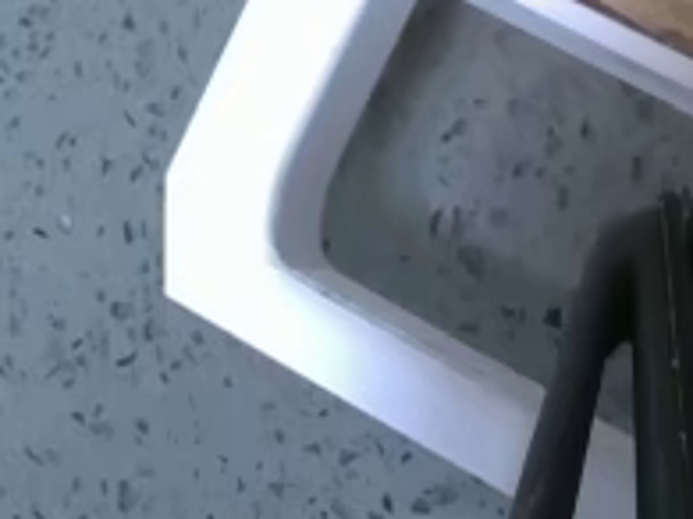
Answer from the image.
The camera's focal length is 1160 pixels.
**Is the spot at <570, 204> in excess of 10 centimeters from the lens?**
yes

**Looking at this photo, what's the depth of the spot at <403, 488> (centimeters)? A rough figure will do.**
18 centimeters

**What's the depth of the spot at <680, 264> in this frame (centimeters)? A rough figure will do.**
11 centimeters

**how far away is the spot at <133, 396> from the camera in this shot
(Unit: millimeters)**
198 millimeters

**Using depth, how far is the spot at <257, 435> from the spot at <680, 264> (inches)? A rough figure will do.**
4 inches

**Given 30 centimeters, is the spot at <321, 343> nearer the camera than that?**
yes

